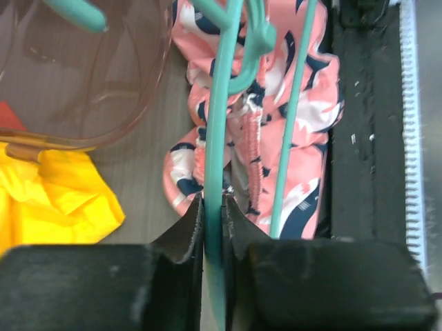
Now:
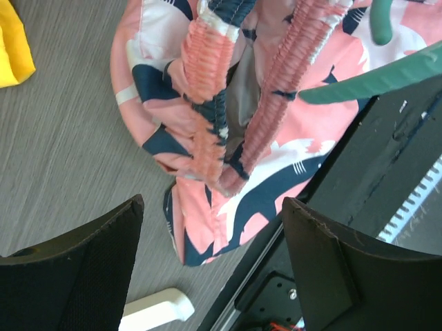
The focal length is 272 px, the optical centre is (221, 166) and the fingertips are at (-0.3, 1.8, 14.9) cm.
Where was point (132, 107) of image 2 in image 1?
[183, 204]
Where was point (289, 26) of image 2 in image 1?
[243, 130]
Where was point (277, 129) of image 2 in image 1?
[261, 179]
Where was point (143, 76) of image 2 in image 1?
[183, 185]
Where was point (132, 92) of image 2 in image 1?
[181, 197]
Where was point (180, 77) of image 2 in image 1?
[199, 174]
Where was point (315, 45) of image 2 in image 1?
[256, 132]
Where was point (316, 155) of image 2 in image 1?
[310, 192]
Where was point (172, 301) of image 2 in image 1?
out of view
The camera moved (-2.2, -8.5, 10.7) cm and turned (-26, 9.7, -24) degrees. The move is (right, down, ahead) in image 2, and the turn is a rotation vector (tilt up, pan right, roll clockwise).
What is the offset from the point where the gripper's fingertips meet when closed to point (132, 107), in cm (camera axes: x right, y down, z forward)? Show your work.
Match in image 1: (183, 204)
Lens distortion: small
With the camera's turn undone = (183, 204) rotated by (26, -9.7, 24) degrees = (145, 48)
Disparity in y = 48 - 107 = -59 px
Pixels from centre = 48 - 166 = -118 px
Depth = (focal length * move down - pixels from centre * move ahead) / disparity = (272 * (-8.5) - (-118) * 10.7) / (-59) = (-2312 - (-1262.6)) / (-59) = -1049.4 / (-59) = 17.8 cm
Right of the camera = (x - centre x) * depth / focal length = (132 - 221) * 17.8 / 272 = -5.8 cm
Down from the camera = (y - centre y) * depth / focal length = (107 - 166) * 17.8 / 272 = -3.9 cm
Offset = (right, down, depth) - fingertips = (-5.8, -3.9, 17.8) - (-0.3, 1.8, 14.9) = (-5.5, -5.7, 2.9) cm
Between the fingers? no
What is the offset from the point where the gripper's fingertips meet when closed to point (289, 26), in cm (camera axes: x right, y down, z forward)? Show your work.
Match in image 1: (243, 130)
Lens distortion: small
With the camera's turn undone = (243, 130) rotated by (26, -9.7, 24) degrees = (241, -5)
Disparity in x = 241 - 289 = -48 px
Pixels from centre = 241 - 221 = 20 px
Depth = (focal length * move right - pixels from centre * move ahead) / disparity = (272 * (-2.2) - 20 * 10.7) / (-48) = (-598.4 - 214) / (-48) = -812.4 / (-48) = 16.9 cm
Right of the camera = (x - centre x) * depth / focal length = (289 - 221) * 16.9 / 272 = 4.2 cm
Down from the camera = (y - centre y) * depth / focal length = (26 - 166) * 16.9 / 272 = -8.7 cm
Offset = (right, down, depth) - fingertips = (4.2, -8.7, 16.9) - (-0.3, 1.8, 14.9) = (4.5, -10.5, 2.0) cm
Between the fingers? no
